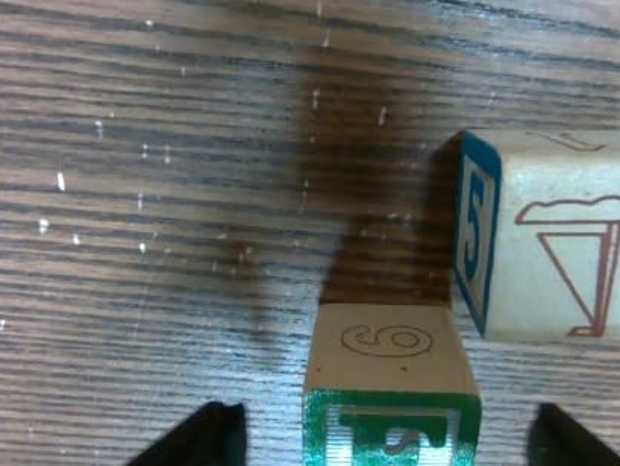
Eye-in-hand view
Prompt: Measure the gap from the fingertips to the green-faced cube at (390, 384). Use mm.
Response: 19 millimetres

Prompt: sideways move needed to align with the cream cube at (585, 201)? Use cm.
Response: right 3.1 centimetres

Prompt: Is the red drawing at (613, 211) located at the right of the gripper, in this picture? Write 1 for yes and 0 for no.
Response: 1

